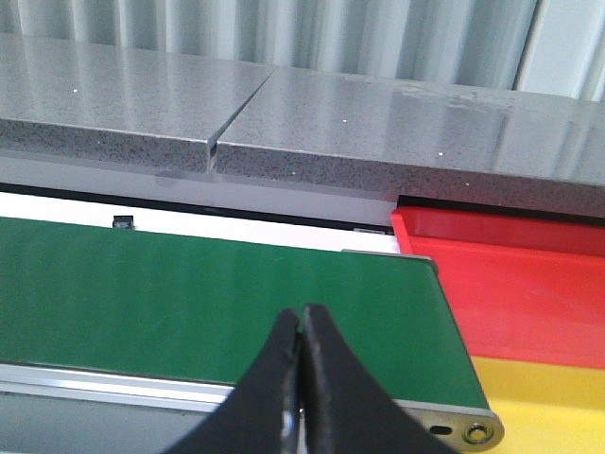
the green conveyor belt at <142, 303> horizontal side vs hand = left
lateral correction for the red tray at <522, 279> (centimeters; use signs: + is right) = +22.8
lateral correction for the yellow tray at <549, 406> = right
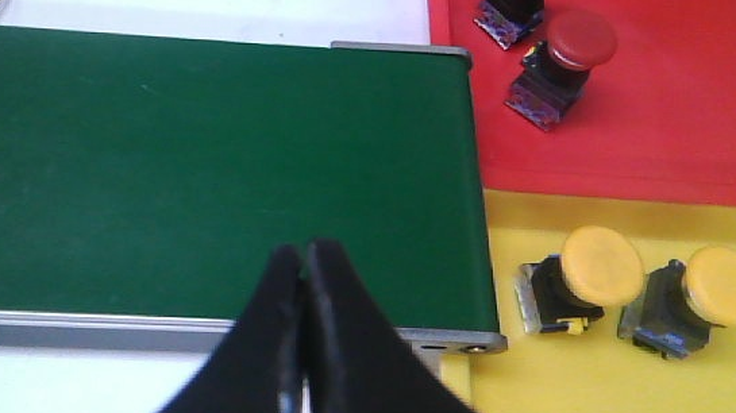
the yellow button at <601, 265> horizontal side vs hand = right
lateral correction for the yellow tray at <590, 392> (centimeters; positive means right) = +14.3
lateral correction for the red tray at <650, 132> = right
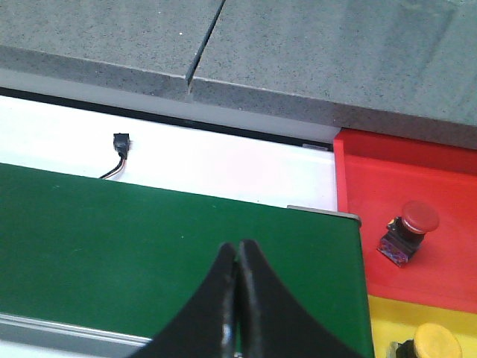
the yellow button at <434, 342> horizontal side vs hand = right
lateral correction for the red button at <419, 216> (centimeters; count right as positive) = +18.6
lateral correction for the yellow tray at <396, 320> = right
